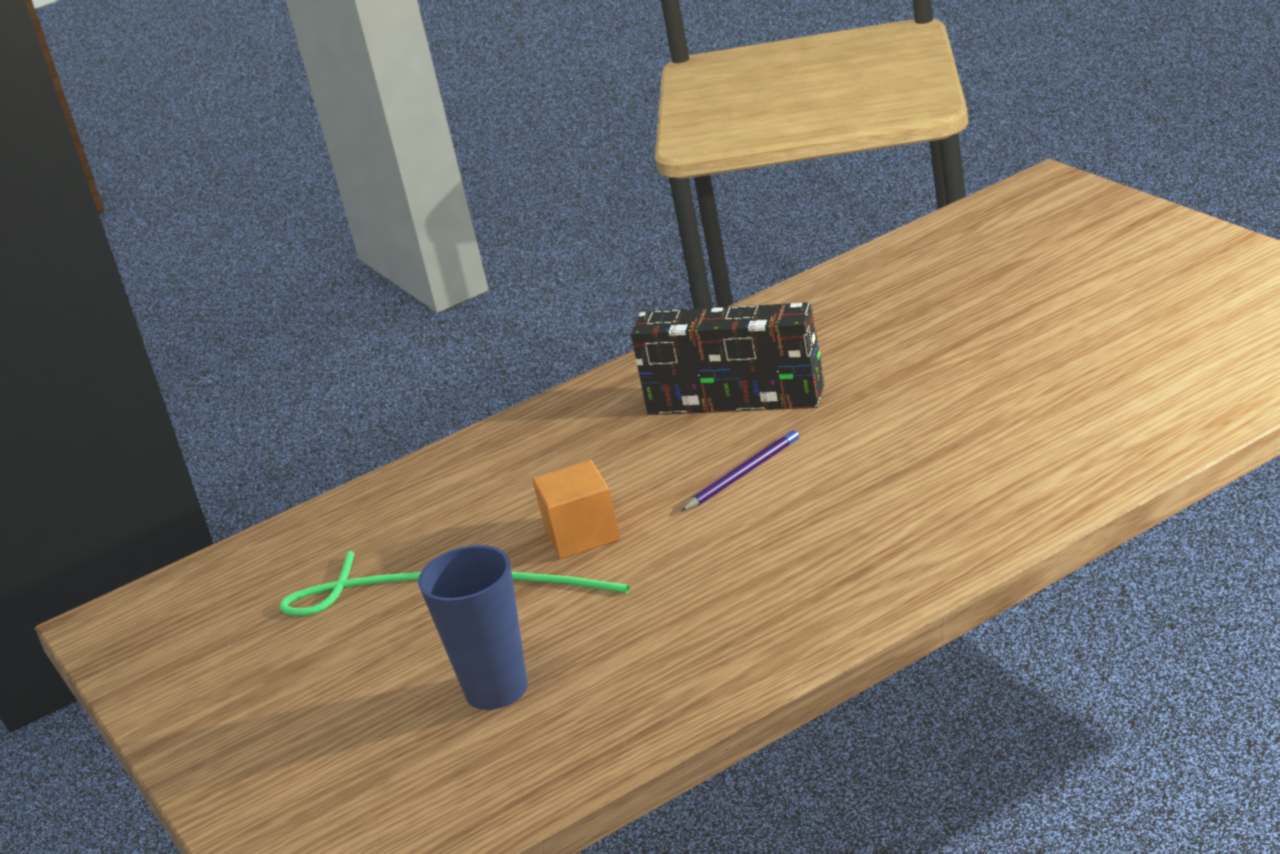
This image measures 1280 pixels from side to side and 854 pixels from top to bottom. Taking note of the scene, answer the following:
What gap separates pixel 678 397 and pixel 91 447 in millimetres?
1092

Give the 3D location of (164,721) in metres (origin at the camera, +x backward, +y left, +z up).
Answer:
(-1.603, 0.376, -0.233)

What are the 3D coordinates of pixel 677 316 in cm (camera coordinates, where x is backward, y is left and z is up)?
(-184.9, -3.4, 10.1)

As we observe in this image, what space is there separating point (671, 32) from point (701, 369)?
1.41 metres

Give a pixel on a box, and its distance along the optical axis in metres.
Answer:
(728,359), 1.828 metres

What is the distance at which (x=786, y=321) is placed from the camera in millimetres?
1802

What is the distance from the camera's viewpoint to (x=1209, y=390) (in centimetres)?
174.0

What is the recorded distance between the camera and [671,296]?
3500 mm

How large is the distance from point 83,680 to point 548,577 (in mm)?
394

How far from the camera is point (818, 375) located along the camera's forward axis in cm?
184.3

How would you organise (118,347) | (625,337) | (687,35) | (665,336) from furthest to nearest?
(687,35) → (625,337) → (118,347) → (665,336)

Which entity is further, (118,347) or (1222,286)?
(118,347)

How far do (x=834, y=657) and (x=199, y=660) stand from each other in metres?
0.53

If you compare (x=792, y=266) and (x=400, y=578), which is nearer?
(x=400, y=578)

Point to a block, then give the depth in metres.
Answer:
[576,509], 1.680 metres

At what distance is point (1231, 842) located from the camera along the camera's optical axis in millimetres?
2151

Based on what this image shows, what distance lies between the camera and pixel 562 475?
171.1 centimetres

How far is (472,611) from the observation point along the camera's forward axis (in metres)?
1.48

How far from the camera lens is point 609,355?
3356mm
